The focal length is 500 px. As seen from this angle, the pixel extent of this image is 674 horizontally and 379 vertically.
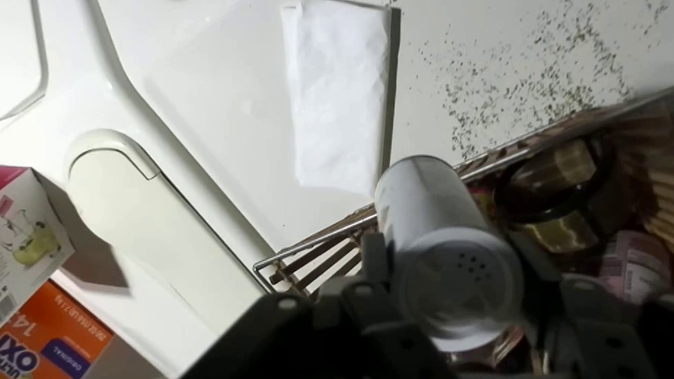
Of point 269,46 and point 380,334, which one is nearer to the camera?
point 380,334

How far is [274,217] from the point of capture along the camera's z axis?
1.692ft

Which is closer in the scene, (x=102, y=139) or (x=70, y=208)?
(x=102, y=139)

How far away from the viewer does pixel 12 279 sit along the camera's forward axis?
0.534 meters

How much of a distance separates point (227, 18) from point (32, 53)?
20.4 cm

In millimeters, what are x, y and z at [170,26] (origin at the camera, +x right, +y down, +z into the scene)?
(-139, -136, 431)

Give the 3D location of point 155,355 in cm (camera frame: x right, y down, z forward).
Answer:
(-26.5, 24.4, 74.3)

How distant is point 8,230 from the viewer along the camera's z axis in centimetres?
53.1

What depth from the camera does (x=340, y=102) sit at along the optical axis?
420 millimetres

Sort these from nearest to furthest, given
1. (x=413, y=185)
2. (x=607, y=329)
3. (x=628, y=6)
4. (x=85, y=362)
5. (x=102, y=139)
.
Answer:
(x=607, y=329) → (x=413, y=185) → (x=628, y=6) → (x=102, y=139) → (x=85, y=362)

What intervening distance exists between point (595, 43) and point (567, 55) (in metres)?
0.019

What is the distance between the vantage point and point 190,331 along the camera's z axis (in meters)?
0.677

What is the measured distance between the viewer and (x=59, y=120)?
1.676 feet

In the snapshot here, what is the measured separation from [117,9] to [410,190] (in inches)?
14.40

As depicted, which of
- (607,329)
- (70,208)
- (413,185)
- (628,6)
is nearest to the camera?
(607,329)

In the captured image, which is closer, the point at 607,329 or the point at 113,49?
the point at 607,329

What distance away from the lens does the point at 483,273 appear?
0.478 ft

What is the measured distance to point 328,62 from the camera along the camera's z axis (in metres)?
0.405

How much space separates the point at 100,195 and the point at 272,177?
0.195 m

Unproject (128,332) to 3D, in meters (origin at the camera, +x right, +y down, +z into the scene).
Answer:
(-0.293, 0.203, 0.720)

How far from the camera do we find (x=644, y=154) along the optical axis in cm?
34.2

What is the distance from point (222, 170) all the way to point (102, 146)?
4.72 inches

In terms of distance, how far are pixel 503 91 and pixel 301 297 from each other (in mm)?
319
